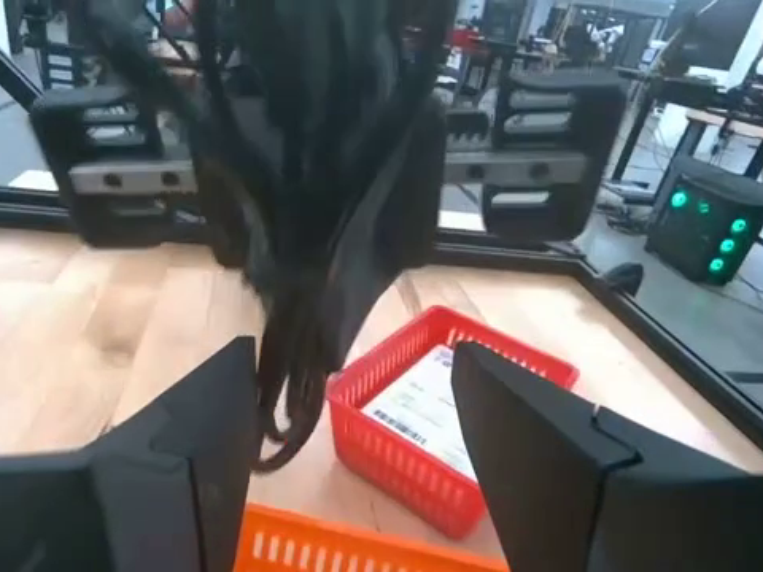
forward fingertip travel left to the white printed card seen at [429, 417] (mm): 184
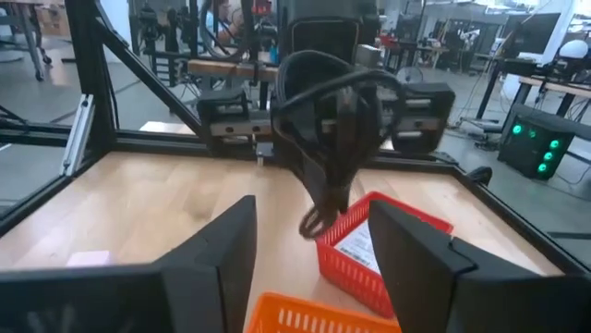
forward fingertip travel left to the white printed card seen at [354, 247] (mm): 204
